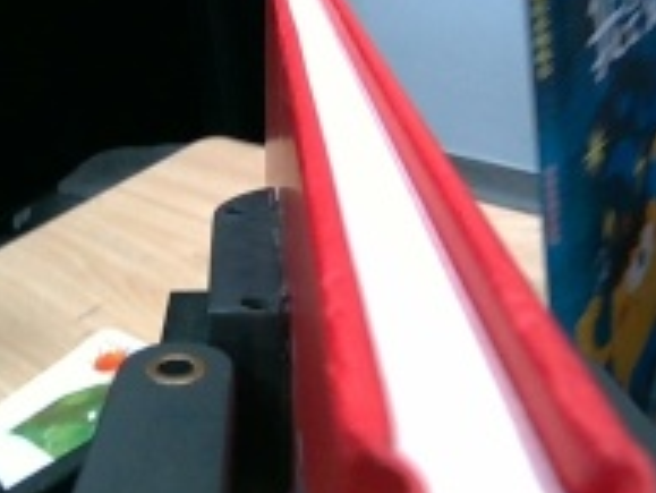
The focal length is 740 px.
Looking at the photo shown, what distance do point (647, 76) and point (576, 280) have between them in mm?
91

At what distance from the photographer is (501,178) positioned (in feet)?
5.991

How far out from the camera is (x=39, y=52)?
1.593 metres

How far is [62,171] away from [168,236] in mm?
1305

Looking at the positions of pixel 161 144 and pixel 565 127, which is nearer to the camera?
pixel 565 127

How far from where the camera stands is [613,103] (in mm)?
268

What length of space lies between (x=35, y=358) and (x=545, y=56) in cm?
40.1

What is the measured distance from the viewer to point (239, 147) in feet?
2.492

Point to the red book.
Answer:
(385, 307)

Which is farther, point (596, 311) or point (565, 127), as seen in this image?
point (596, 311)

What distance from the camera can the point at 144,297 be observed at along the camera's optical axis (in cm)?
54.5

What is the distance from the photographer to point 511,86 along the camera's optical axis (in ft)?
5.561

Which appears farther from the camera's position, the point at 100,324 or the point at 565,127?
the point at 100,324

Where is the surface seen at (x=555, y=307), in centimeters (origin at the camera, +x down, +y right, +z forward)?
(2.1, 7.9, 26.9)

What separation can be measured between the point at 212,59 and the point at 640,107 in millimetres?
1514

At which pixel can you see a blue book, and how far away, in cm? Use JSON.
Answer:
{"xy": [623, 103], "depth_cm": 27.7}

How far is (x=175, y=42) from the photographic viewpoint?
68.86 inches

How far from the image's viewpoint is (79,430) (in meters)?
0.417

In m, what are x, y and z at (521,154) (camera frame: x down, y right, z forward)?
(-0.217, 0.447, 1.769)
